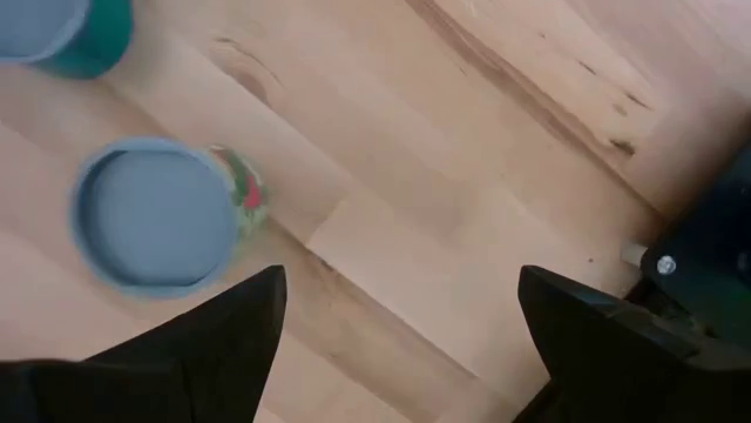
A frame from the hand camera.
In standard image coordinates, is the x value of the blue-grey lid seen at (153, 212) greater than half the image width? No.
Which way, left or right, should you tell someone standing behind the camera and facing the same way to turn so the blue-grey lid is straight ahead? Left.
